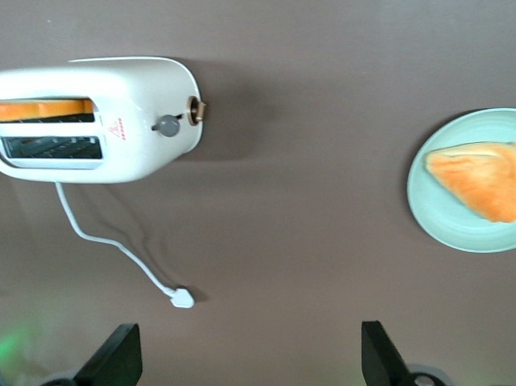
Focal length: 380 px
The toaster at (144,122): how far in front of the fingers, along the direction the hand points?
255mm
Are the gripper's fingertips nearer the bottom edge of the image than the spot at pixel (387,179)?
yes
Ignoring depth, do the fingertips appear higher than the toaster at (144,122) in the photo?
no
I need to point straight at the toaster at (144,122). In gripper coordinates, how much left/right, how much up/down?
133mm to the left, 94mm up
